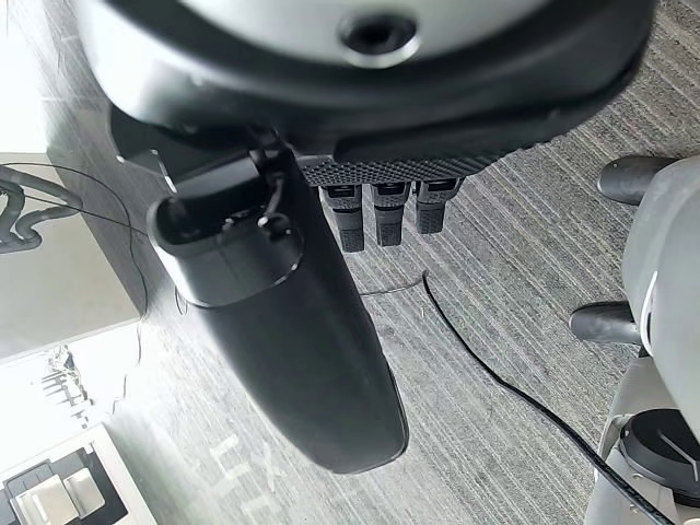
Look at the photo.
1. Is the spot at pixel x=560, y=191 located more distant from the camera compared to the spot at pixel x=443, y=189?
yes
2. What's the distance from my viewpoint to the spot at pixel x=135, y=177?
roughly 122.9 centimeters
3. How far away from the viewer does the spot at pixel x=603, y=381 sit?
roughly 57.2 centimeters
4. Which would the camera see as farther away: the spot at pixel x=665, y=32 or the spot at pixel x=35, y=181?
the spot at pixel x=35, y=181
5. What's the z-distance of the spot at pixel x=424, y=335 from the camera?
roughly 71.4 centimeters
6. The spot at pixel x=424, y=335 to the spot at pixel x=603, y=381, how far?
roughly 31.5 centimeters
